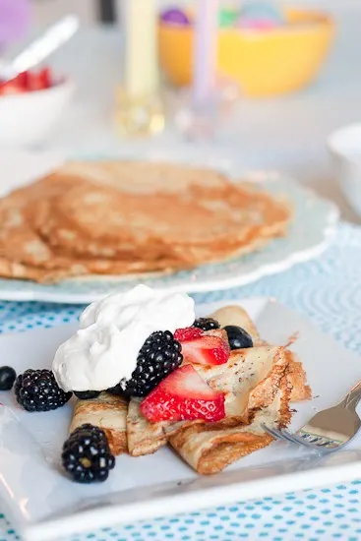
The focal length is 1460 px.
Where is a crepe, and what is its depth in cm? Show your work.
Location: (243, 402)
Endpoints: (135, 455), (294, 355)
Size in pixels = sqrt((294 - 135)^2 + (455 - 355)^2) = 188 px
True size ≈ 9.8 cm
Distance = focal length * true size / size in pixels = 1460 * 9.8 / 188 = 76.1 cm
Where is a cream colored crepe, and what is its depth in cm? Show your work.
Location: (230, 437)
Endpoints: (183, 458), (288, 410)
Size in pixels = sqrt((288 - 183)^2 + (458 - 410)^2) = 115 px
True size ≈ 5.8 cm
Distance = focal length * true size / size in pixels = 1460 * 5.8 / 115 = 73.6 cm
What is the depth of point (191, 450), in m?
0.721
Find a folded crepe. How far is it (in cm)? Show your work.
Location: (229, 379)
Endpoints: (129, 442), (284, 359)
Size in pixels = sqrt((284 - 129)^2 + (442 - 359)^2) = 176 px
True size ≈ 9.3 cm
Distance = focal length * true size / size in pixels = 1460 * 9.3 / 176 = 77.1 cm
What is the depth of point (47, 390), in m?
0.773
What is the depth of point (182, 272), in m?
0.992
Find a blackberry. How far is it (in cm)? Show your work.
Location: (153, 364)
Endpoints: (129, 395), (173, 336)
Size in pixels = sqrt((173 - 129)^2 + (395 - 336)^2) = 74 px
True size ≈ 3.9 cm
Distance = focal length * true size / size in pixels = 1460 * 3.9 / 74 = 76.9 cm
